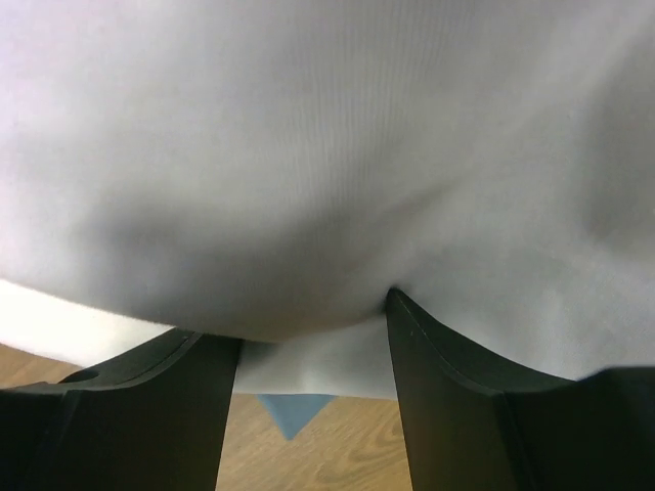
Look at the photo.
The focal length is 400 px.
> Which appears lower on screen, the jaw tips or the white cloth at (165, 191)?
the jaw tips
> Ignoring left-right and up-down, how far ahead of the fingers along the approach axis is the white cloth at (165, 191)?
around 0.3 inches
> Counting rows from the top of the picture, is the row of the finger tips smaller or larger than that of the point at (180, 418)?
smaller
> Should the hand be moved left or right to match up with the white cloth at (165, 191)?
left
